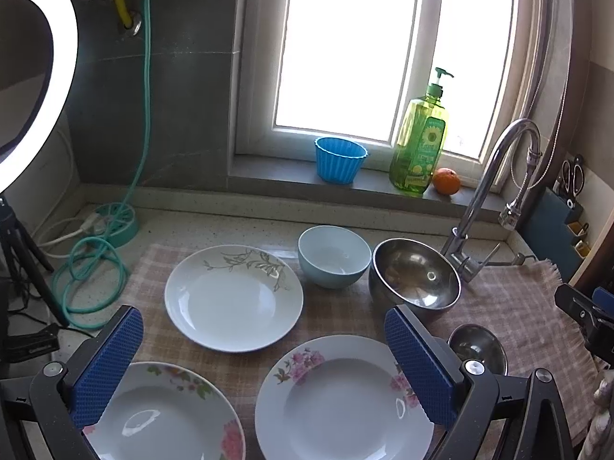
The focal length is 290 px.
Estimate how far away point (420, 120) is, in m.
0.488
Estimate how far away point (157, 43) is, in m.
0.400
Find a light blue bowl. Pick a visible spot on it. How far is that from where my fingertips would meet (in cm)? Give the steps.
Where the fingertips would meet: at (264, 297), depth ≈ 13.1 cm
Light blue bowl: at (341, 158), depth ≈ 52.9 cm
Forward = object depth - fingertip depth = 52.9 - 13.1 = 39.8 cm
Right of the fingertips ≈ 14.6 cm
Down from the fingertips ≈ -15.9 cm
Distance = sqrt(forward^2 + right^2 + down^2) = sqrt(39.8^2 + 14.6^2 + (-15.9)^2) = 45.3 cm
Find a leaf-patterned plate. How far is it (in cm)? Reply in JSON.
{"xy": [235, 299], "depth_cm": 38.6}
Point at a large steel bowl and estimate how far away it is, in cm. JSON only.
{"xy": [408, 272], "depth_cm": 39.2}
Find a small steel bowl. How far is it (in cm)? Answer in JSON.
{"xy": [470, 341], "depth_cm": 29.6}
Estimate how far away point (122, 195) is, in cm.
57.3
